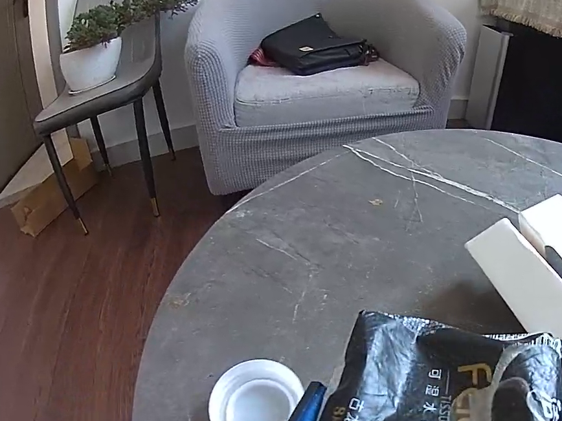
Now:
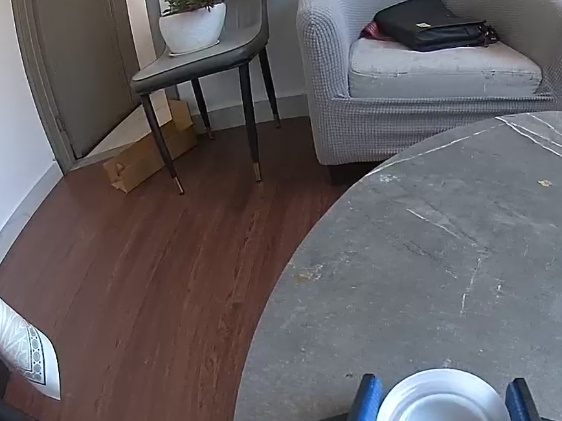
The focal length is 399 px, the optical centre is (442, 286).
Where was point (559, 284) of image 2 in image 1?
[375, 289]
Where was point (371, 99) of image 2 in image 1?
[256, 127]
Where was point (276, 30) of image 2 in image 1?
[169, 61]
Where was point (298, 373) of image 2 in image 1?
[174, 378]
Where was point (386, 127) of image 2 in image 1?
[271, 153]
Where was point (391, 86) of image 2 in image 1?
[274, 113]
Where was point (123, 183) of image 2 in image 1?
[30, 228]
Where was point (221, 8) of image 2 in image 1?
[117, 42]
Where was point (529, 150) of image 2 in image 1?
[367, 173]
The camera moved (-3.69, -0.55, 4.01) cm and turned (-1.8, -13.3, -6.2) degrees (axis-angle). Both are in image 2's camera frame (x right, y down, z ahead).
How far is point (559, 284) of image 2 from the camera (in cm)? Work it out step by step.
In image 1: (375, 289)
Lens distortion: small
Corrected for the turn = (375, 289) rotated by (1.8, 13.3, 6.2) degrees = (469, 274)
Parallax in x = 469 - 559 = -90 px
Pixels from centre = 469 - 442 = 27 px
Depth = (focal length * move right - pixels from centre * move ahead) / parallax = (399 * (-3.69) - 27 * 4.01) / (-90) = (-1472.31 - 108.27) / (-90) = -1580.58 / (-90) = 17.6 cm
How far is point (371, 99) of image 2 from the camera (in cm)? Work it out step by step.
In image 1: (256, 127)
Lens distortion: too large to triangulate
Estimated depth: about 85.0 cm
